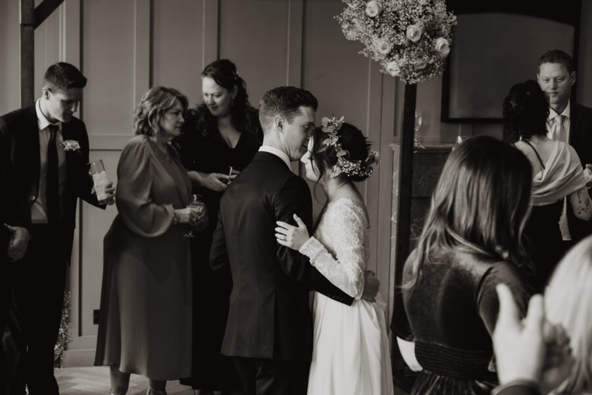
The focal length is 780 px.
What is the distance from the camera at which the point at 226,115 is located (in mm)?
4645

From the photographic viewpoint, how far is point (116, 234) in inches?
170

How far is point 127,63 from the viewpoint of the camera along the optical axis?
207 inches

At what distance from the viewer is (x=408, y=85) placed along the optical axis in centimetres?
441

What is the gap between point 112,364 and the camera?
430 centimetres

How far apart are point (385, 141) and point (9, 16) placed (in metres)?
2.71

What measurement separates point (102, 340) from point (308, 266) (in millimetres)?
1761

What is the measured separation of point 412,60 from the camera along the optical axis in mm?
4156

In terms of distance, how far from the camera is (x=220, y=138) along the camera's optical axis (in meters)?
4.62

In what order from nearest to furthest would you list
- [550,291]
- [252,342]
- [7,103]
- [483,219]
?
[550,291]
[483,219]
[252,342]
[7,103]

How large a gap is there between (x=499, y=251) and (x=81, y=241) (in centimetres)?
380

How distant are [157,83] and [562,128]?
269 centimetres

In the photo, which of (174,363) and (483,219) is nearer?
(483,219)

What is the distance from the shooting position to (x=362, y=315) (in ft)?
10.5

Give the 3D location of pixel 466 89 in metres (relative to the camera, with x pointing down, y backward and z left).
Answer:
(-0.80, -5.79, -1.26)

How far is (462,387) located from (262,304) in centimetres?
119

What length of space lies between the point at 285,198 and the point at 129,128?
8.33 ft

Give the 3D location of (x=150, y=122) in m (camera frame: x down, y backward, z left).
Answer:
(-0.42, -4.31, 0.80)

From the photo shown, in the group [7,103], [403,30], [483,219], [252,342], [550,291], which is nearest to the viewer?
[550,291]

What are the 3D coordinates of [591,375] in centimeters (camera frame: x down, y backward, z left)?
(30, -131, -50)

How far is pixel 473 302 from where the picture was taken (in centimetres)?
196

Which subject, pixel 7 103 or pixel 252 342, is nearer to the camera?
pixel 252 342

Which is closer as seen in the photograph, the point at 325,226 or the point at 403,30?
the point at 325,226
